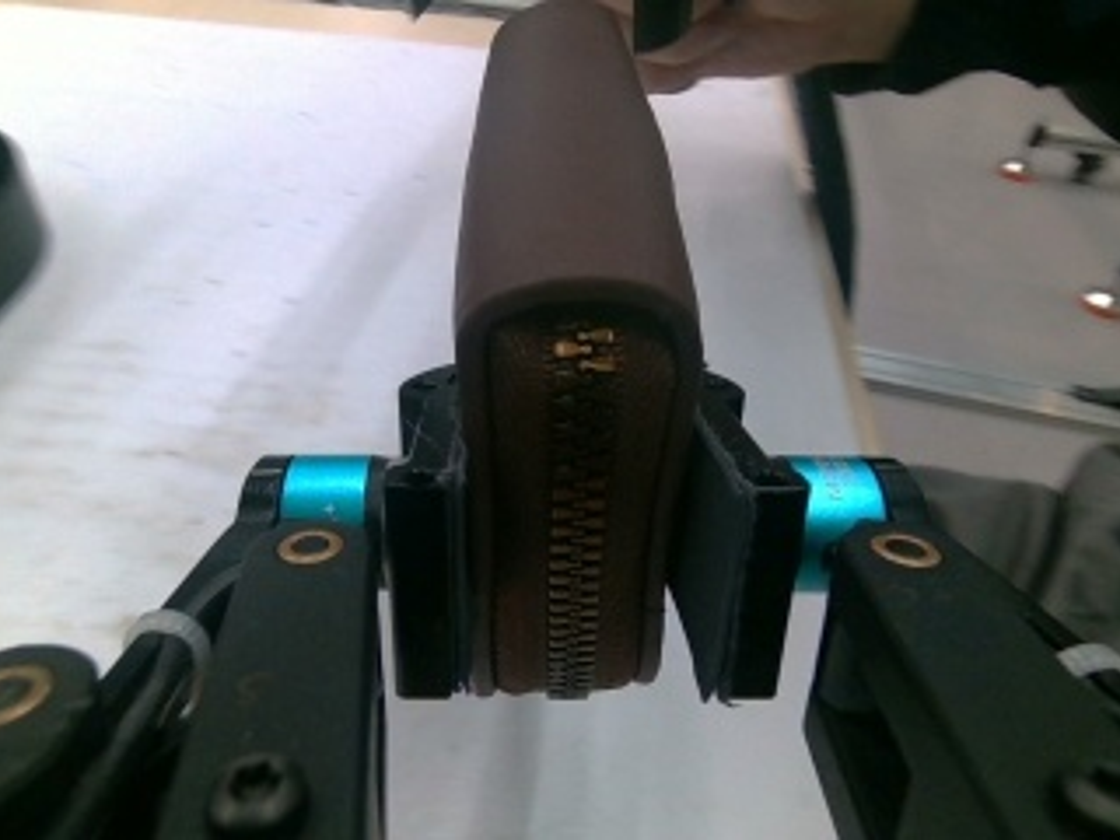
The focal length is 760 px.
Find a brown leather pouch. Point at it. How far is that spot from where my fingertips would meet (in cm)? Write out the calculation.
Where the fingertips would meet: pixel (562, 470), depth ≈ 11.4 cm
Brown leather pouch: pixel (575, 306), depth ≈ 7.5 cm
Ahead = object depth - fingertip depth = 7.5 - 11.4 = -3.9 cm
Right of the fingertips ≈ -0.2 cm
Down from the fingertips ≈ -1.9 cm
Straight-line distance = sqrt(ahead^2 + right^2 + down^2) = sqrt((-3.9)^2 + (-0.2)^2 + (-1.9)^2) = 4.3 cm
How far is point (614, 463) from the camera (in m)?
0.082
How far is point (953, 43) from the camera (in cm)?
27.1
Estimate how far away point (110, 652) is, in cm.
17.6
